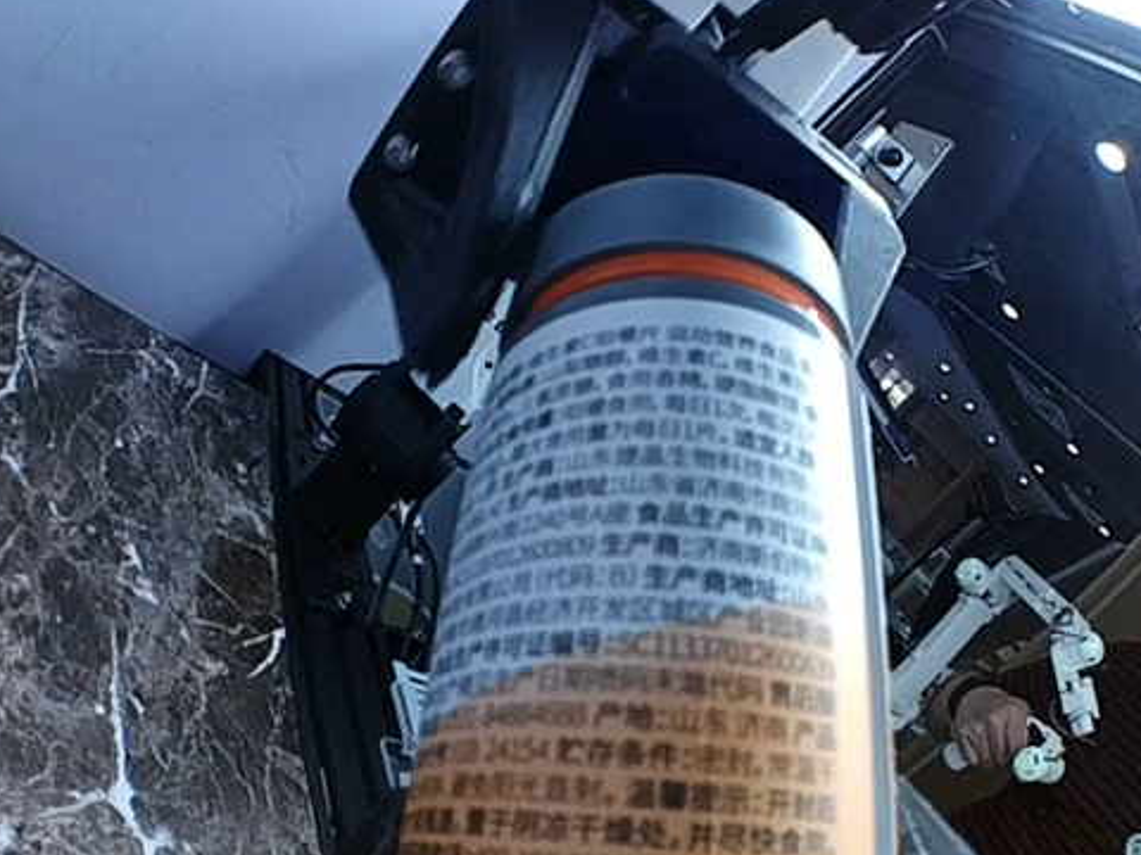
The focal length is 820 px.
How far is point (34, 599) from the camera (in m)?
0.328
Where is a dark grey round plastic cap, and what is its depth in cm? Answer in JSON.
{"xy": [671, 210], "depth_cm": 10.6}
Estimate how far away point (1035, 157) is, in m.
0.715
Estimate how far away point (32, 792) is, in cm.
25.3
